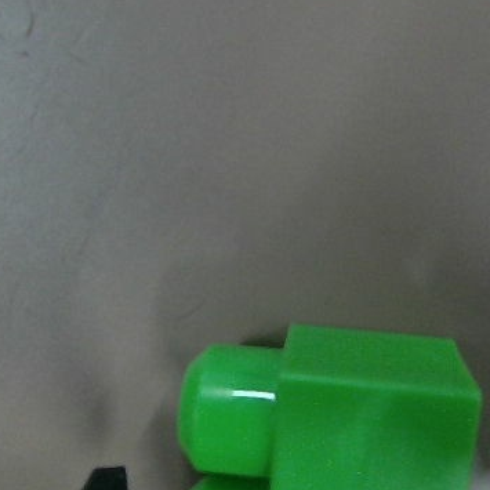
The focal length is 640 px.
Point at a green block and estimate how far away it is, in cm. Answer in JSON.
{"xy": [331, 442], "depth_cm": 11.8}
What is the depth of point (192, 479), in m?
0.16
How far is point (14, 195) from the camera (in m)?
0.15
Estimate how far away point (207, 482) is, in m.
0.14
